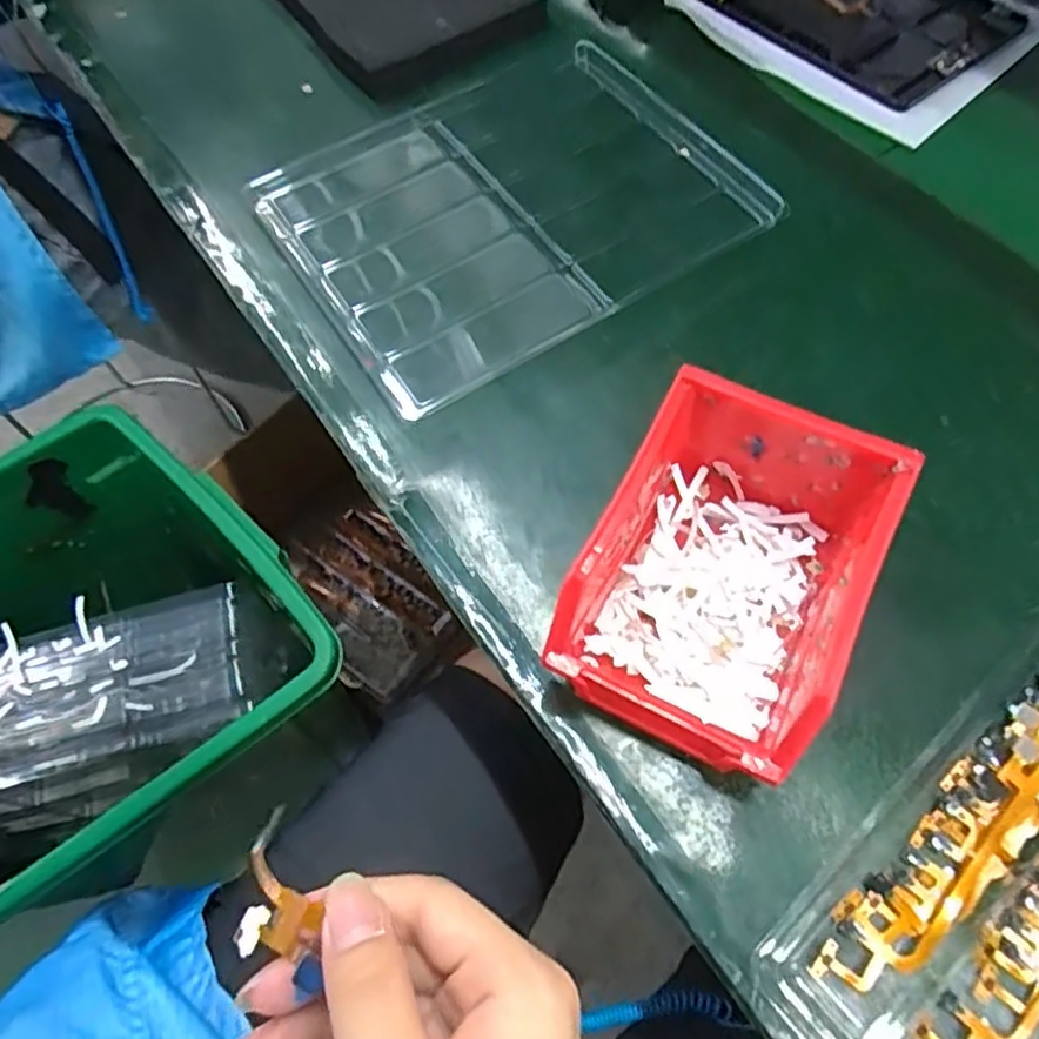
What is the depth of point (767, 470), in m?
0.280
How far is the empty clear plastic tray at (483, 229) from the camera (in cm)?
47.4
